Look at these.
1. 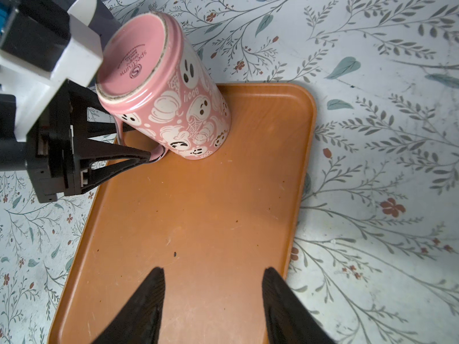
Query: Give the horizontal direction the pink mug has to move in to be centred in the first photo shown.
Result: right
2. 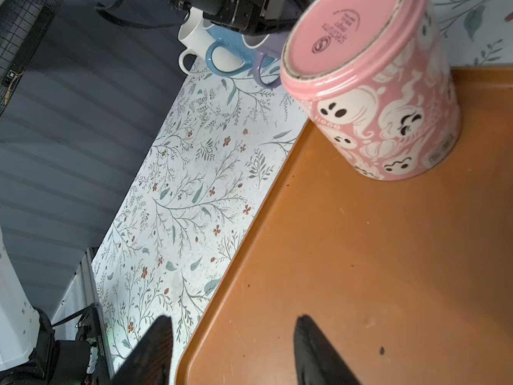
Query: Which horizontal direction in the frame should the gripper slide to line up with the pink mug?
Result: right
